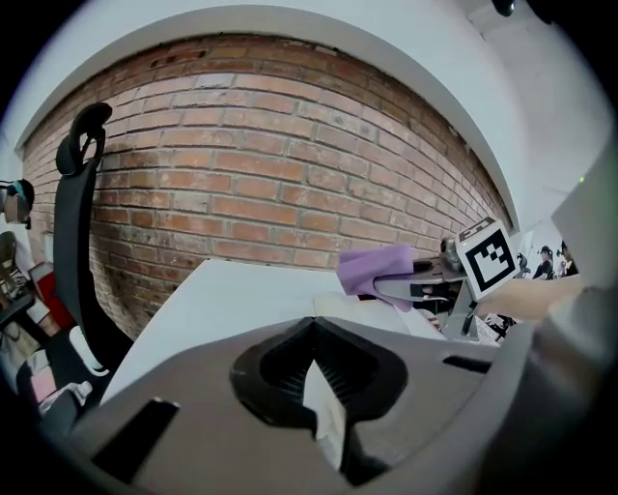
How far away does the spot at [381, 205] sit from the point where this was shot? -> 43.8 cm
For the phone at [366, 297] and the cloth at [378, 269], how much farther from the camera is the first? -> 3.4 cm
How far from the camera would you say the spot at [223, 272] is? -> 34.2 cm
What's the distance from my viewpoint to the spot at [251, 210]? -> 36.6 cm
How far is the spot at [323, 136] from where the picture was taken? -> 33.6 cm
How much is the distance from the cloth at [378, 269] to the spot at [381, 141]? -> 41.0 cm
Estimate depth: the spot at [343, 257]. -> 23.4 cm
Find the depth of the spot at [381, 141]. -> 36.7 cm
